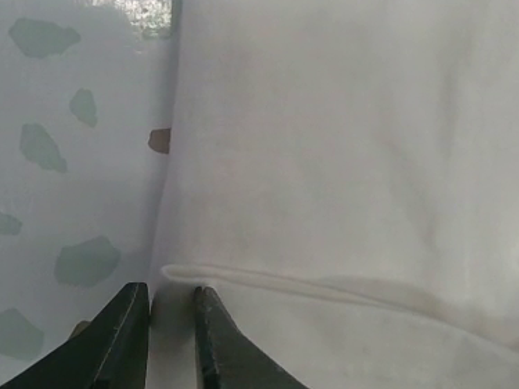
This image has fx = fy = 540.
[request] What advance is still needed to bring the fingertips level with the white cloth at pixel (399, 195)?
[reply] Looking down the gripper's axis, the fingertips are behind the white cloth at pixel (399, 195) by 3.3 cm.
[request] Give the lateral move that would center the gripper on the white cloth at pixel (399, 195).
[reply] Measured sideways from the fingers, the position of the white cloth at pixel (399, 195) is 7.0 cm to the right.
